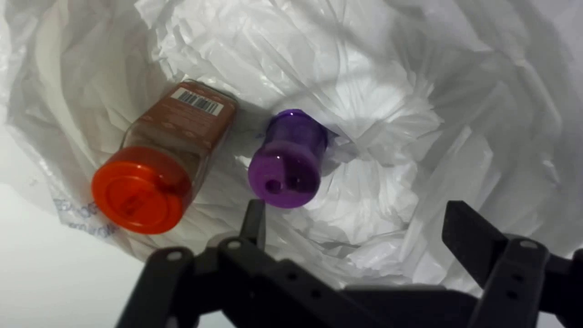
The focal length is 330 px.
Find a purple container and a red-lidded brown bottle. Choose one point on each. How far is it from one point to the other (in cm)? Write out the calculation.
Purple container: pixel (292, 154), depth ≈ 19.2 cm
Red-lidded brown bottle: pixel (141, 191), depth ≈ 15.2 cm
Gap across the image ≈ 7.1 cm
Depth gap = 19.2 − 15.2 = 4.0 cm
Straight-line distance = √(gap across the image² + depth gap²) = √(7.1² + 4.0²) = 8.1 cm
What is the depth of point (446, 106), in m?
0.22
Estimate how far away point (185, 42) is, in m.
0.20
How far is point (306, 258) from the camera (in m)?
0.29
